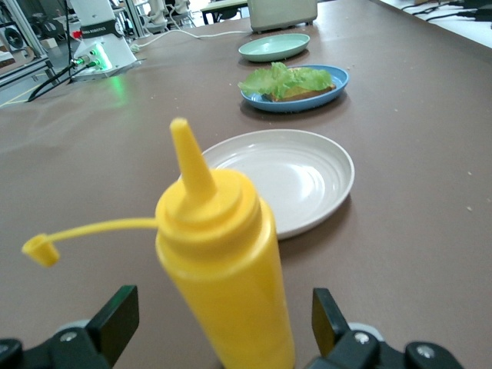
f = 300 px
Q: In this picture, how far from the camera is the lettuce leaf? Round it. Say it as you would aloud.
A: fifty-four centimetres
